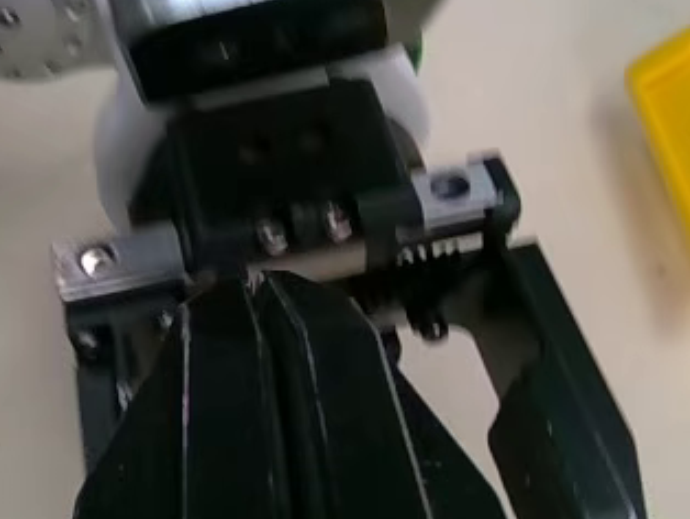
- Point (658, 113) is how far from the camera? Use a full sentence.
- From the viewpoint of this photo, point (658, 113) is 35.0 centimeters away.
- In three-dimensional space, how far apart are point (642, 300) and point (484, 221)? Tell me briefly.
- As the crow flies, point (642, 300) to point (484, 221) is 19.0 centimeters.
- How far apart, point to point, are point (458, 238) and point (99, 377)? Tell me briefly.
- Going straight from point (458, 238) to point (99, 377) covers 6.6 centimeters.
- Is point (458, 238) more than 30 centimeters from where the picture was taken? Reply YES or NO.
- NO
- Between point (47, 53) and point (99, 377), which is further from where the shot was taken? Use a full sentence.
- Of point (99, 377) and point (47, 53), the one with the larger depth is point (47, 53).
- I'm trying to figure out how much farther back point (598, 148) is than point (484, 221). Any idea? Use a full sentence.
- Subtracting the depth of point (484, 221) from that of point (598, 148) gives 22.7 centimeters.
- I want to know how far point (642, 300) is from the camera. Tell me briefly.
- The image puts point (642, 300) at a depth of 31.8 centimeters.
